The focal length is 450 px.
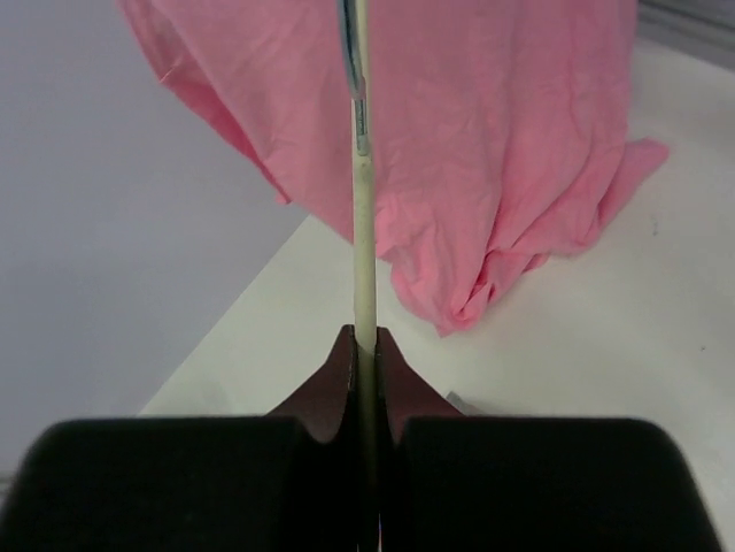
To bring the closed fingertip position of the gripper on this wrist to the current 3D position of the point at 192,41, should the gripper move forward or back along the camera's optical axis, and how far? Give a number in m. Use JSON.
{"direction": "forward", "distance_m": 0.143}

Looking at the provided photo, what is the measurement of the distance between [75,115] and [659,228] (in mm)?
629

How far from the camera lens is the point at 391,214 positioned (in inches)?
17.39

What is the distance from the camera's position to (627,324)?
44.9cm

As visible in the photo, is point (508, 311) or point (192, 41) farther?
point (508, 311)

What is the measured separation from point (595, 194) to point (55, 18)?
0.554m

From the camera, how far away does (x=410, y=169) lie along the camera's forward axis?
42.2 centimetres

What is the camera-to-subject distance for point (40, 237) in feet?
1.772

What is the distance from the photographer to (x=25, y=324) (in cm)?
60.3

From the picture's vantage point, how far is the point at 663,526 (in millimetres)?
29

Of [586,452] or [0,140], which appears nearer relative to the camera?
[586,452]

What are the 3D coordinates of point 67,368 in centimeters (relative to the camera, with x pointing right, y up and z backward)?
(-46.8, -13.4, -68.3)

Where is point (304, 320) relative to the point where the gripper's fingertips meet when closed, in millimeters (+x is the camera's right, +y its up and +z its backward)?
(-100, -40, -533)

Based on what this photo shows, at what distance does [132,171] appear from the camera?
549 millimetres

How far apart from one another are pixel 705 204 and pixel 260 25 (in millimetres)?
443

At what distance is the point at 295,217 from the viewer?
0.735m

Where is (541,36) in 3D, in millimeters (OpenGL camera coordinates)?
(141, 204, -371)

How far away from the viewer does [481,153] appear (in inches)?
16.42

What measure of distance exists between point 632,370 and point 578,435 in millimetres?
473

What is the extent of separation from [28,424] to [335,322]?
531 millimetres

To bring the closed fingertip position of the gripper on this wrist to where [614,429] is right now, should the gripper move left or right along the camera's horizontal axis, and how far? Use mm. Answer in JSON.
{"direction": "right", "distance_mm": 20}

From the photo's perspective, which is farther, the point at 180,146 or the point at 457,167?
the point at 180,146

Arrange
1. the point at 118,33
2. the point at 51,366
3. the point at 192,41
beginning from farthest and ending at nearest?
the point at 51,366, the point at 118,33, the point at 192,41

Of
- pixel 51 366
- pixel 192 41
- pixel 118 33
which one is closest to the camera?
pixel 192 41

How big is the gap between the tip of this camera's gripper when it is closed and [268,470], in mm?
117

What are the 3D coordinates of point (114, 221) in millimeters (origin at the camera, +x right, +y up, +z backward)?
(-333, 77, -576)

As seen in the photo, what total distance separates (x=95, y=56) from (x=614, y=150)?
0.535 meters
